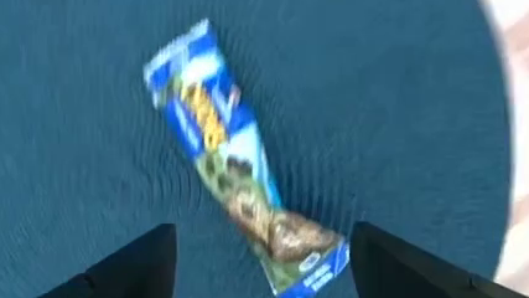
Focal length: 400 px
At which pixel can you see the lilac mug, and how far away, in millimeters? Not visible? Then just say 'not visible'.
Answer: not visible
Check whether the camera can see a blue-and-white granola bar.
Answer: Yes.
